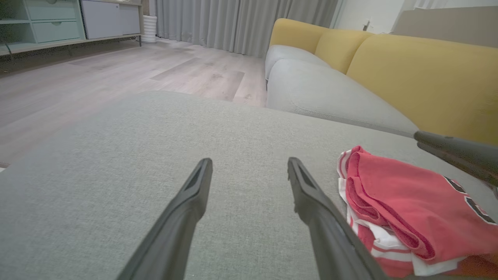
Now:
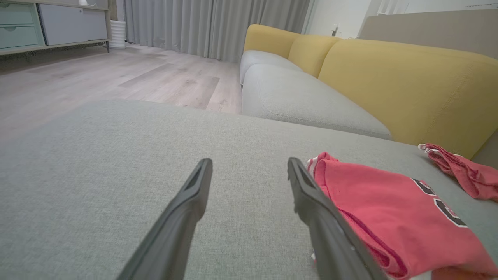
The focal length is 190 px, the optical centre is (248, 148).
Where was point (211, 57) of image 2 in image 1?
[237, 52]
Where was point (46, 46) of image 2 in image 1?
[87, 39]
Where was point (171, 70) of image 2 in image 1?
[198, 65]
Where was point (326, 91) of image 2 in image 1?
[355, 89]
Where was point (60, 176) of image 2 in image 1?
[126, 154]
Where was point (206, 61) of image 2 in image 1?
[231, 55]
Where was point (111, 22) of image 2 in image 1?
[144, 17]
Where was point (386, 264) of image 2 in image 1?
[415, 246]
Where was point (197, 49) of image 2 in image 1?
[223, 43]
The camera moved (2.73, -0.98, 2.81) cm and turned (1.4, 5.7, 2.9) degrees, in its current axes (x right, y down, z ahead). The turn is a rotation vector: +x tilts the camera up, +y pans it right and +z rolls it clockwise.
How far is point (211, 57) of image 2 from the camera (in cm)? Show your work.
Match in image 1: (237, 52)
Lens distortion: small
Without the rotation = (237, 52) rotated by (-1.4, -5.7, -2.9) degrees = (213, 58)
Shift in x = 213 − 211 = 2 px, too small to triangulate
Depth by eye ≈ 353.5 cm
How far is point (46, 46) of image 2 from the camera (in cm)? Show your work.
Match in image 1: (87, 39)
Lens distortion: too large to triangulate
Depth by eye ≈ 154.0 cm
